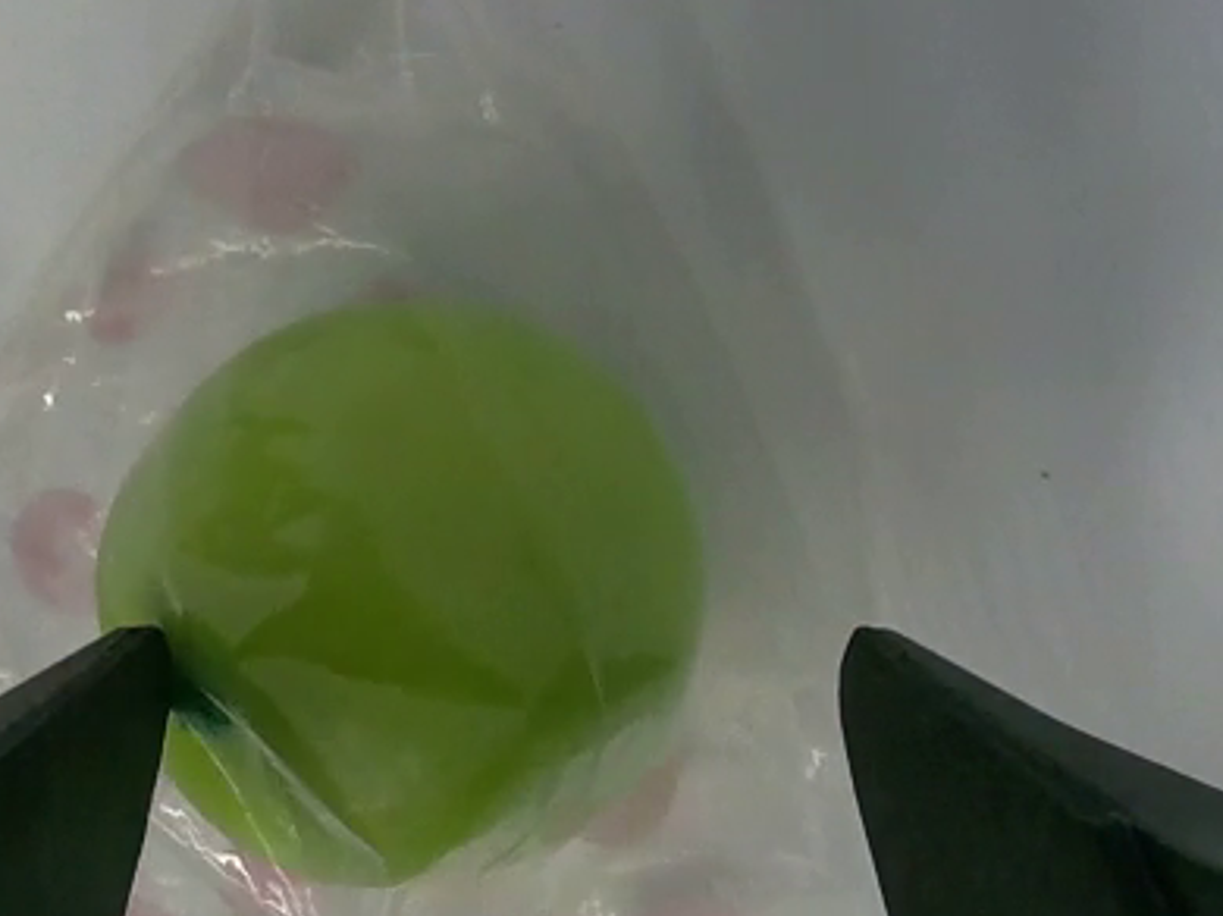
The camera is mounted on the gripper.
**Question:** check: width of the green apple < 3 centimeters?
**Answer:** No.

